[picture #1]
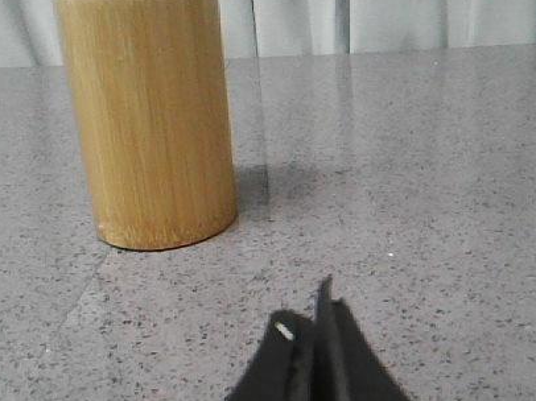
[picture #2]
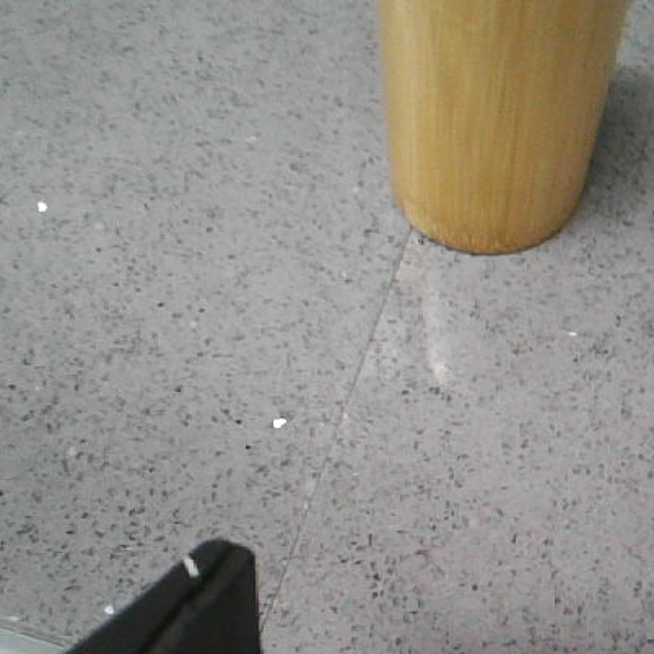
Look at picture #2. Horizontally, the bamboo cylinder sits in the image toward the right.
